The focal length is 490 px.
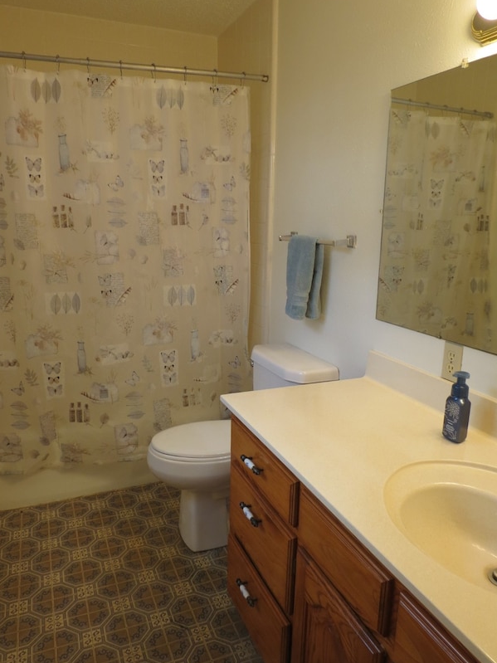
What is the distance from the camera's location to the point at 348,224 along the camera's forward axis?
1.84 metres

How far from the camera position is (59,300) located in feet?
7.31

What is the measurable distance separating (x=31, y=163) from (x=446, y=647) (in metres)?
2.18

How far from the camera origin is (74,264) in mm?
2216

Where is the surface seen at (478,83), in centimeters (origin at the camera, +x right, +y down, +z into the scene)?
(58, -63, 125)

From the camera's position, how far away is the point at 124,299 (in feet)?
7.60

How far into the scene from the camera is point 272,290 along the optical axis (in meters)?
2.47

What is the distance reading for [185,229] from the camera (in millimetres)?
2352

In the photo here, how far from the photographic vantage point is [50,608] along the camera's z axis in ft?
5.86

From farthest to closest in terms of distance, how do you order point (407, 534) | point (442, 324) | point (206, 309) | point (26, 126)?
point (206, 309)
point (26, 126)
point (442, 324)
point (407, 534)

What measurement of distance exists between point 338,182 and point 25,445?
1.84 m

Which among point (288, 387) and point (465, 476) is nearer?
point (465, 476)

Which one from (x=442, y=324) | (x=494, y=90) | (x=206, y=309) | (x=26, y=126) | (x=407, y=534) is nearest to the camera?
(x=407, y=534)

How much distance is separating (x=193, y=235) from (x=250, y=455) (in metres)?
1.29

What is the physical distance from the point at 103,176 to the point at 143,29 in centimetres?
115

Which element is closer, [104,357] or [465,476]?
[465,476]

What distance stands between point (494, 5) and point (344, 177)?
75cm

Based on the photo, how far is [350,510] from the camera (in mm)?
966

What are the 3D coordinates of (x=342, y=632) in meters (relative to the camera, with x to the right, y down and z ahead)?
(0.20, 0.63, 1.03)

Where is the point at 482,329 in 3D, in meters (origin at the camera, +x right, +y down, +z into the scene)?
(0.61, 0.00, 1.29)

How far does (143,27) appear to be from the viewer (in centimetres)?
275

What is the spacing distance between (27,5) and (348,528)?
2.86m

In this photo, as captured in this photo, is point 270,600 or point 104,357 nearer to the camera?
point 270,600
